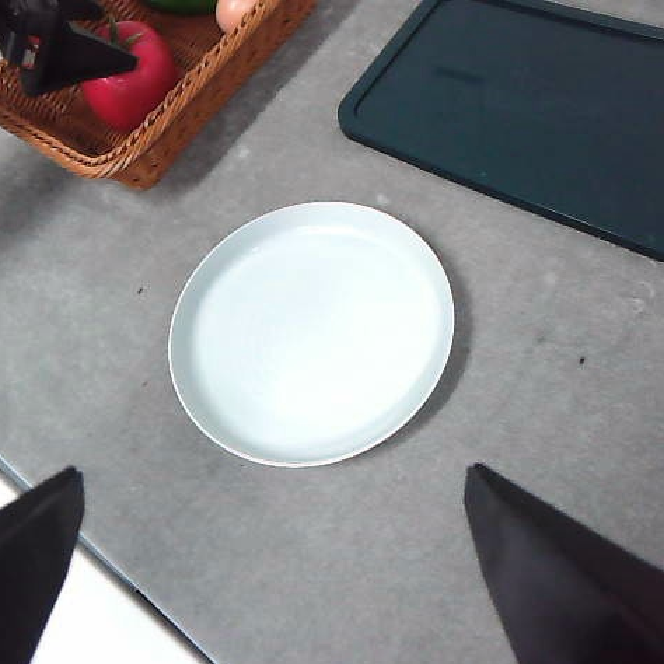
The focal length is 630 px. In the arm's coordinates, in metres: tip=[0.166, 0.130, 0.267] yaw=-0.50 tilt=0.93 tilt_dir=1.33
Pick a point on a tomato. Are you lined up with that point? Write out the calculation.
Tomato: at (129, 84)
Spot straight below the gripper: (425, 618)
Error right in the image ≈ -0.169 m
Error up in the image ≈ 0.361 m
Image right, in the arm's axes = (cos(yaw), sin(yaw)) = (cos(-0.50), sin(-0.50)) = (0.878, -0.479)
Image up, in the arm's axes = (-sin(yaw), cos(yaw)) = (0.479, 0.878)
Move = error right * image right + error up * image up = -0.169 * (0.878, -0.479) + 0.361 * (0.479, 0.878) = (0.025, 0.398) m
New position = tip + move = (0.166, 0.130) + (0.025, 0.398) = (0.191, 0.528) m
Length of the move = sqrt(0.025^2 + 0.398^2) = 0.399 m
Lined up (within 0.02 m)? 0.399 >= 0.02, so no
